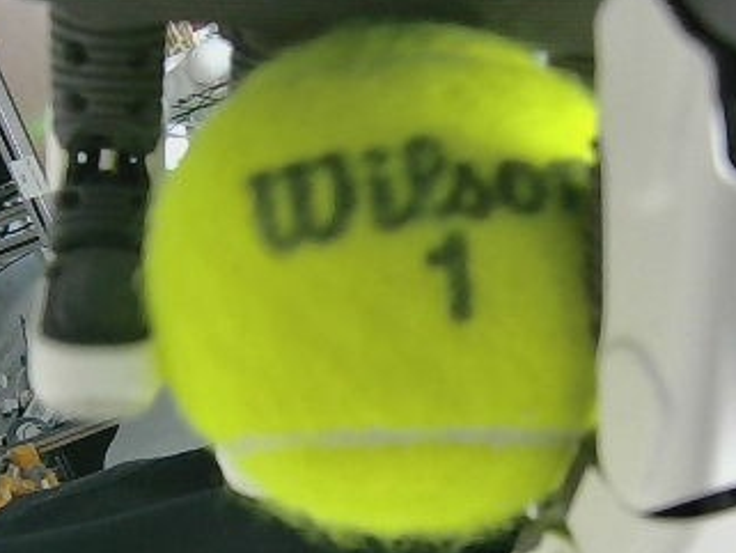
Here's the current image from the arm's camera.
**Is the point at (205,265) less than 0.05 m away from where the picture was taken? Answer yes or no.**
no

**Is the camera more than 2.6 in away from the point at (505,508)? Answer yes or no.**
yes

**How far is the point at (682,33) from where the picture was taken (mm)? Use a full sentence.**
The range from the camera to the point at (682,33) is 69 mm.

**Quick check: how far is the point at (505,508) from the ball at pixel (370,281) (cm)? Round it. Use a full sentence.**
The ball at pixel (370,281) lies at a distance from the point at (505,508) of about 3 cm.

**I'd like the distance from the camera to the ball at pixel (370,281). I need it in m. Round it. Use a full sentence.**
In camera coordinates, the ball at pixel (370,281) has a depth of 0.09 m.

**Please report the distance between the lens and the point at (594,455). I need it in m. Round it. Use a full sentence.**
Measured from the camera, the point at (594,455) is 0.10 m away.

